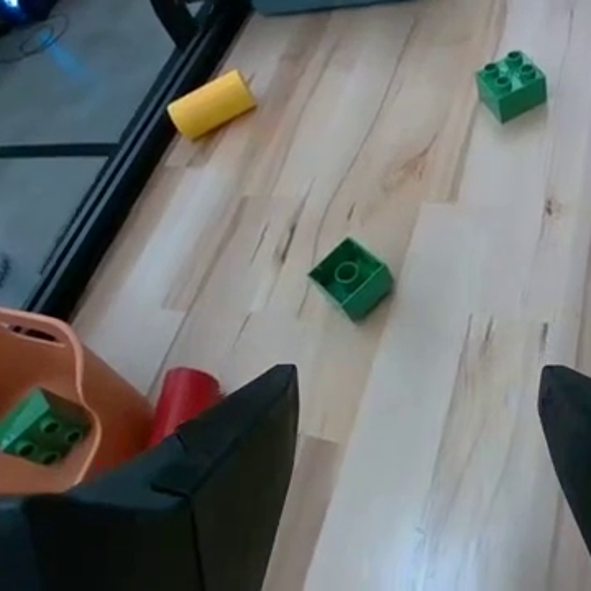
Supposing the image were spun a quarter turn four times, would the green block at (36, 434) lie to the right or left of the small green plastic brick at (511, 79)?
Left.
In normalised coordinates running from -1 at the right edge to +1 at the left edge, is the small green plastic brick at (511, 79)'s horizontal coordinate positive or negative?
Negative.
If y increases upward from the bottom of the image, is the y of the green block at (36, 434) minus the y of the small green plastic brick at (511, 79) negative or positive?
Negative.
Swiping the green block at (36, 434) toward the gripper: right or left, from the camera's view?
Right.
